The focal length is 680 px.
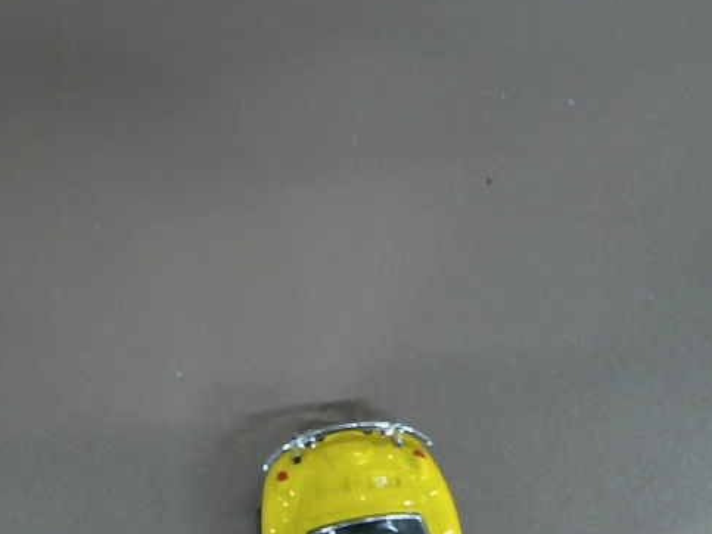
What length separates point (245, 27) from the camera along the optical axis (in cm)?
19.3

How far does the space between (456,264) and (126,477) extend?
10.3cm

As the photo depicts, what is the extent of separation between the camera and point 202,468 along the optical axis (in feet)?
0.572

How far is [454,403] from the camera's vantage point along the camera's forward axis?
0.598 ft

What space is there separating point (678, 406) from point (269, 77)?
143 millimetres

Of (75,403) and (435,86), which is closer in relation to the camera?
(75,403)

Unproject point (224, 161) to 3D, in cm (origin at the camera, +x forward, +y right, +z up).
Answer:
(18.7, -3.6, 2.9)

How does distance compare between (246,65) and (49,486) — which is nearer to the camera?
(49,486)

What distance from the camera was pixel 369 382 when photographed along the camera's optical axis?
0.181 m

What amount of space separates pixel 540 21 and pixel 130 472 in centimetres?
16.9

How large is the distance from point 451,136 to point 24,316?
0.412 ft

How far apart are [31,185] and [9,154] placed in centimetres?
1.1

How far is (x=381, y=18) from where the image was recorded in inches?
7.76

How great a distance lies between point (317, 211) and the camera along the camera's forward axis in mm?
187

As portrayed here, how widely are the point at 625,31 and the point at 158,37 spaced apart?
135 millimetres

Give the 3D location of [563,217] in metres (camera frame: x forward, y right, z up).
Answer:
(0.192, 0.058, 0.014)

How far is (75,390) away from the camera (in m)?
0.175

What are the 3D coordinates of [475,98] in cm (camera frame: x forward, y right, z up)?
(19.6, 3.4, 4.8)

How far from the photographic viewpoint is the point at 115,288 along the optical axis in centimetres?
17.9

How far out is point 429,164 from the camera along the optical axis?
7.54 inches
